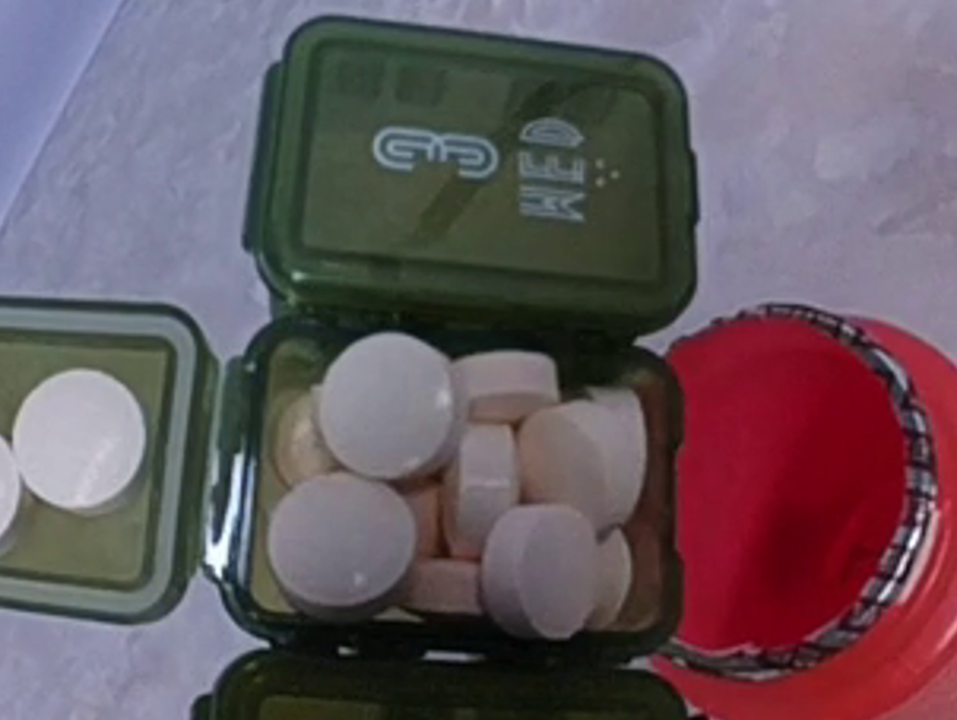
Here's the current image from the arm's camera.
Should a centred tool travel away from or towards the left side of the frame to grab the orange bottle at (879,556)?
Away from.
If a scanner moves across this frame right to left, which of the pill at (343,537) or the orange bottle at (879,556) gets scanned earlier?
The orange bottle.
